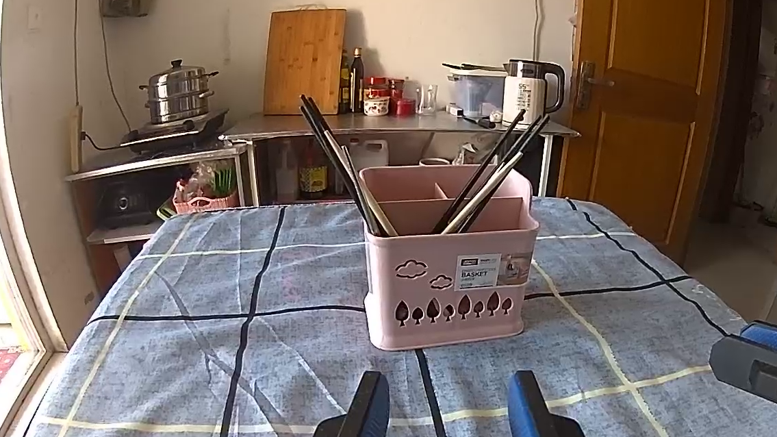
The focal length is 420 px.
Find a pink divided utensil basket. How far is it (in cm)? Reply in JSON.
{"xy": [454, 287], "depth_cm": 36.4}
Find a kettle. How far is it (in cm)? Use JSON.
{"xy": [526, 77], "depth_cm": 127.9}
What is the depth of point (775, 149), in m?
2.801
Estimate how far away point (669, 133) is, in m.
1.588
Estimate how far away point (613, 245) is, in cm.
59.5
